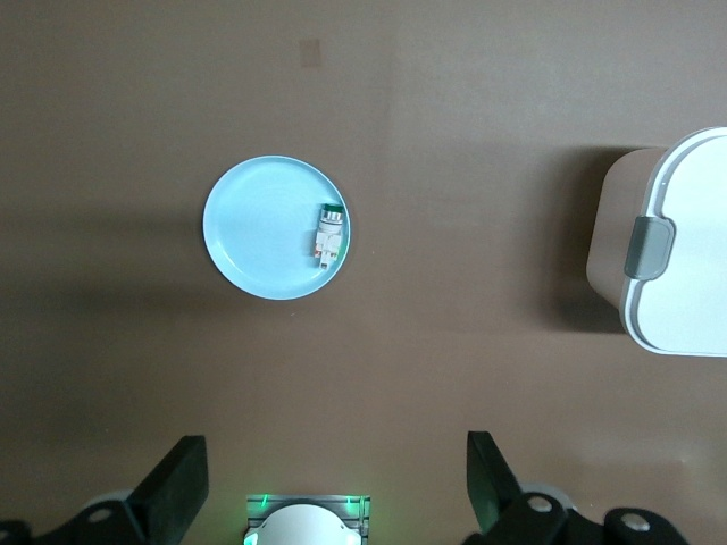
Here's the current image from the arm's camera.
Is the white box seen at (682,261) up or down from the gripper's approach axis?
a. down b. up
b
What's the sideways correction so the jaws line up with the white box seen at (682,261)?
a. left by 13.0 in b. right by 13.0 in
b
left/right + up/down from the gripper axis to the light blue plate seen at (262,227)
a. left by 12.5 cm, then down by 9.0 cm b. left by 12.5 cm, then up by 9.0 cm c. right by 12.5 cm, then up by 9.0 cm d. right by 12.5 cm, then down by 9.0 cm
b
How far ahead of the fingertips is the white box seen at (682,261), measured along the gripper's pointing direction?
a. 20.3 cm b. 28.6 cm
b
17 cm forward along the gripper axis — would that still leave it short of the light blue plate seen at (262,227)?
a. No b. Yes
b
